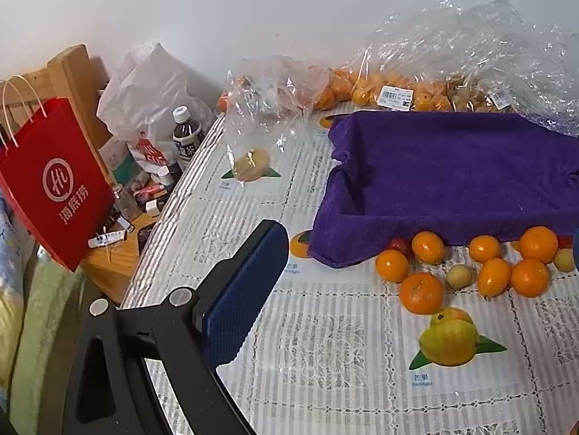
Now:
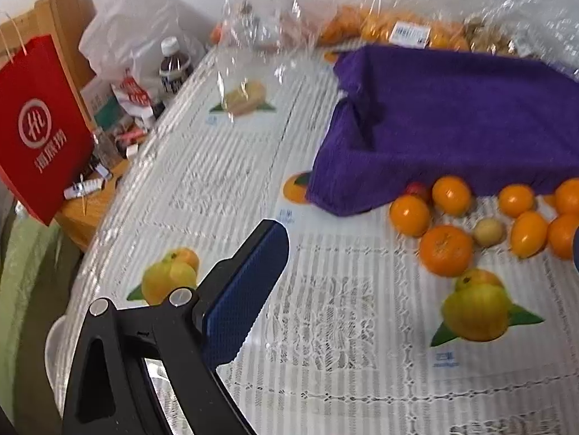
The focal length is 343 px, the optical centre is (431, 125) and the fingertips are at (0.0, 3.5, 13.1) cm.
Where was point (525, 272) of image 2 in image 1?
[491, 308]
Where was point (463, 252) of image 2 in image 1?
[434, 294]
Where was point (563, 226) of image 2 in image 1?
[524, 269]
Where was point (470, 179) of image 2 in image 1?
[444, 233]
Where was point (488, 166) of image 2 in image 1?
[461, 220]
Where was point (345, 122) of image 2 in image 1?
[338, 188]
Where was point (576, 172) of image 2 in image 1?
[539, 221]
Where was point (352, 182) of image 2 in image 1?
[345, 239]
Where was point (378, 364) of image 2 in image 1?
[368, 383]
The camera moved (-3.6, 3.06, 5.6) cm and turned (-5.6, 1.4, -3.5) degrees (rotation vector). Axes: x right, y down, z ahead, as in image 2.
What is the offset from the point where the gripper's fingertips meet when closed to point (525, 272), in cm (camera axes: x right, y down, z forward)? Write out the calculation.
Match in image 1: (491, 308)
Lens distortion: noticeable, but triangulation still works here
Corrected for the turn = (491, 308) rotated by (5.6, -1.4, 3.5) degrees = (470, 269)
Parallax in x = 470 - 525 = -55 px
Pixels from centre = 470 - 431 = 39 px
Depth = (focal length × move right - pixels from centre × move ahead) / parallax = (343 × (-3.6) - 39 × 5.6) / (-55) = (-1234.8 - 218.4) / (-55) = -1453.2 / (-55) = 26.4 cm
Right of the camera ≈ 8.0 cm
Down from the camera ≈ 12.5 cm
From the fingertips = (right, down, depth) - fingertips = (8.0, 12.5, 26.4) - (0.0, 3.5, 13.1) = (8.0, 9.0, 13.3) cm
Would closing now pinch that exact spot? no
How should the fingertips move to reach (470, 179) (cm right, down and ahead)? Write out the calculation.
Match in image 1: (444, 233)
Lens distortion: small
Corrected for the turn = (444, 233) rotated by (5.6, -1.4, 3.5) degrees = (430, 197)
Parallax in x = 430 - 470 = -40 px
Pixels from centre = 430 - 431 = -1 px
Depth = (focal length × move right - pixels from centre × move ahead) / parallax = (343 × (-3.6) - (-1) × 5.6) / (-40) = (-1234.8 - (-5.6)) / (-40) = -1229.2 / (-40) = 30.7 cm
Right of the camera = (x - centre x) × depth / focal length = (470 - 431) × 30.7 / 343 = 3.5 cm
Down from the camera = (y - centre y) × depth / focal length = (179 - 125) × 30.7 / 343 = 4.8 cm
From the fingertips = (right, down, depth) - fingertips = (3.5, 4.8, 30.7) - (0.0, 3.5, 13.1) = (3.5, 1.3, 17.6) cm
Would closing now pinch that exact spot? no
